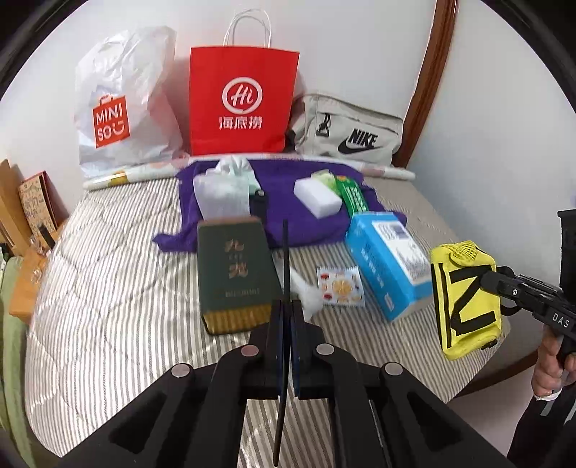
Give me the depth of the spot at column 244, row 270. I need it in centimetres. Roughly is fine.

21 centimetres

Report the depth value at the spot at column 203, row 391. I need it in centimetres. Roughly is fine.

6 centimetres

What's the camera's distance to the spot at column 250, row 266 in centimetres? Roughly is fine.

21 centimetres

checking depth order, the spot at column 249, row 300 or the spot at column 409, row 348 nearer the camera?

The spot at column 249, row 300

